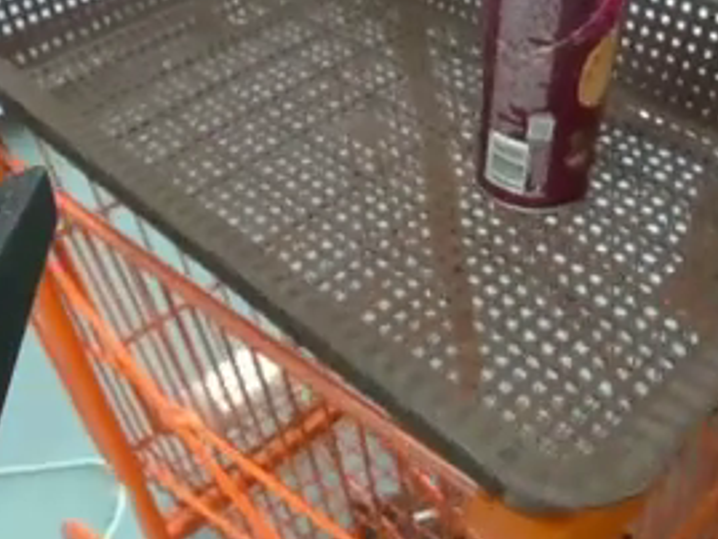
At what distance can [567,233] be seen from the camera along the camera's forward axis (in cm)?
47.7

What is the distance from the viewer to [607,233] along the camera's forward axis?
0.48 meters

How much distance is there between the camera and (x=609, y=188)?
50.1 centimetres

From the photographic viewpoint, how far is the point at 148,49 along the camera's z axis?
0.59m

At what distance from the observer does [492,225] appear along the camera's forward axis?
0.48 m

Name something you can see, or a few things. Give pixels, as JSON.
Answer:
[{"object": "can", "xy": [559, 17]}, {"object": "basket", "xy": [268, 108]}]

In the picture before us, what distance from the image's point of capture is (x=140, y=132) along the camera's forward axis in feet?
1.72
